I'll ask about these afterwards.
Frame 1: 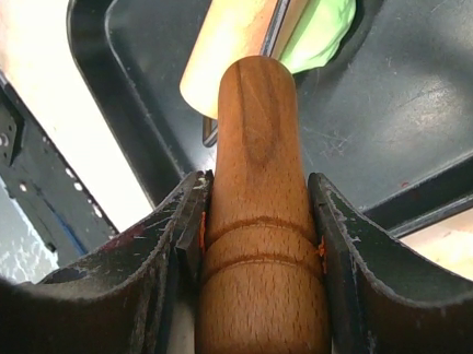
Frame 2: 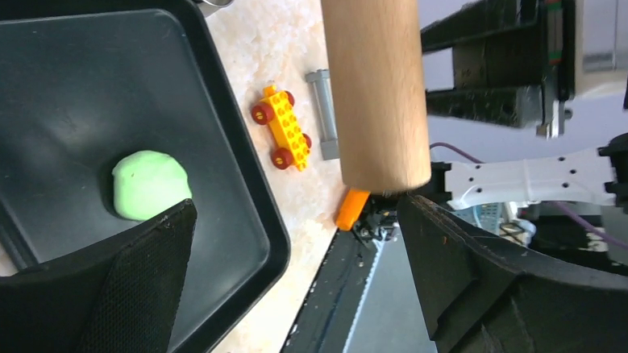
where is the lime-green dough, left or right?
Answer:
left
